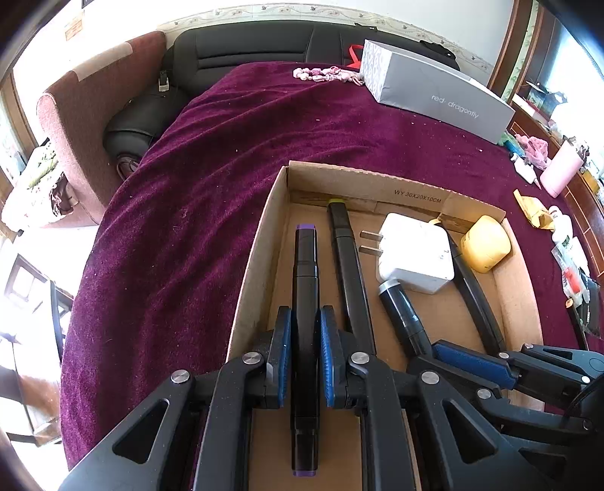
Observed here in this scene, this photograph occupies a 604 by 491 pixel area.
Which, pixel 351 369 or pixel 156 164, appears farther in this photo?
pixel 156 164

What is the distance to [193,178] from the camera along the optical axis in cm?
17.6

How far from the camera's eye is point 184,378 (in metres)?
0.06

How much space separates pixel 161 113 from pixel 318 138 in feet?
3.35

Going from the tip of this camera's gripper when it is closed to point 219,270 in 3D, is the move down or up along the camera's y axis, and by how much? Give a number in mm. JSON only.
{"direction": "up", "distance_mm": 25}

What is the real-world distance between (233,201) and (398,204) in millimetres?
125

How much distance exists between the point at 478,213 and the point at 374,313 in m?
0.13

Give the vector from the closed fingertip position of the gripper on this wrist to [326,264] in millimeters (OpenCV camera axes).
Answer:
(15, -29, 15)

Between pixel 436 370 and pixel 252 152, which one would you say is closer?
pixel 436 370

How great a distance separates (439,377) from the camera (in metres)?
0.06

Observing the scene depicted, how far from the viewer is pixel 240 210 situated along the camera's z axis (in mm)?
163

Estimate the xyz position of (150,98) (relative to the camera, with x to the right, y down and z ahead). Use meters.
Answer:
(-0.776, -0.799, 0.780)

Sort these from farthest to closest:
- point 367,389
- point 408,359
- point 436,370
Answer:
point 408,359 > point 436,370 > point 367,389

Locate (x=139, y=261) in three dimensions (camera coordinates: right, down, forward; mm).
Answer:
(-113, 4, 131)

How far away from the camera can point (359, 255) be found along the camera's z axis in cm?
15.0

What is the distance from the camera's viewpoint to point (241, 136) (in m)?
0.20

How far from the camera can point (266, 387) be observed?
0.07 meters

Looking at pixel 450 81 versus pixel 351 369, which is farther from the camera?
pixel 450 81

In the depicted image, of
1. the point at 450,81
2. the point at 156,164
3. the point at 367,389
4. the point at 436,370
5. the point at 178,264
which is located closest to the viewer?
the point at 367,389

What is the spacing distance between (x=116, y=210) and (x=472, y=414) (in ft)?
0.83

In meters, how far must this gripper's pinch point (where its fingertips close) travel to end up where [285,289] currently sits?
0.02

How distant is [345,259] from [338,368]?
73mm

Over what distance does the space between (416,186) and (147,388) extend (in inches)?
8.64

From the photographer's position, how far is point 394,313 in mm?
122

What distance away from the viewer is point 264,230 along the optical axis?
119 mm

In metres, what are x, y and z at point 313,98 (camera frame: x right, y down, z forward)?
(0.014, -0.215, 0.265)

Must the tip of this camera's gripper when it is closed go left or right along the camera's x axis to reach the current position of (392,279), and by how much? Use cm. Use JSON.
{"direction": "right", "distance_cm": 5.4}
